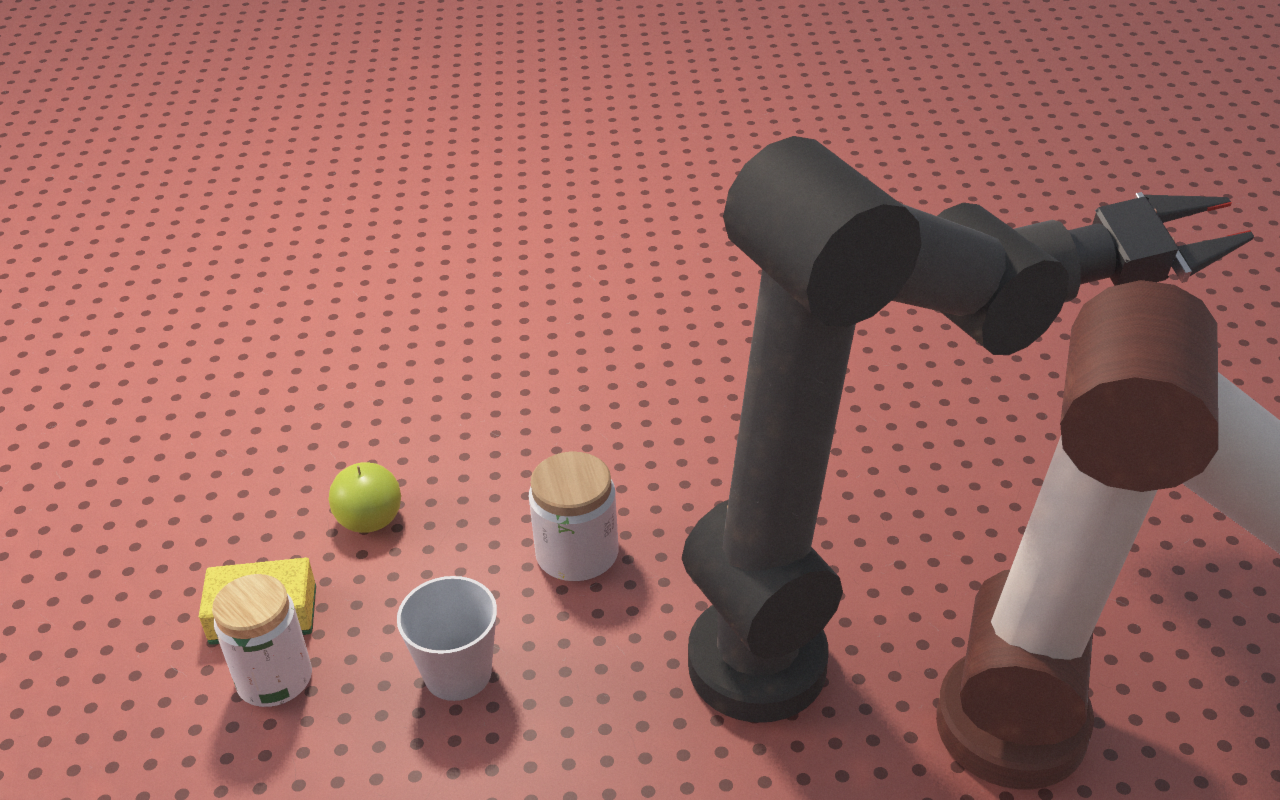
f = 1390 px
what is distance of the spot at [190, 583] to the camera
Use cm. Roughly 135 centimetres from the viewpoint.
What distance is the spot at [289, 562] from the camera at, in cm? I'd estimate 131 centimetres.
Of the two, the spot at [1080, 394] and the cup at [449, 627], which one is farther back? The cup at [449, 627].
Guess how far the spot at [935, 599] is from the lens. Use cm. Its depth is about 131 centimetres.
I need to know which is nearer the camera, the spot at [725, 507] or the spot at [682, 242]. Pretty sure it's the spot at [725, 507].
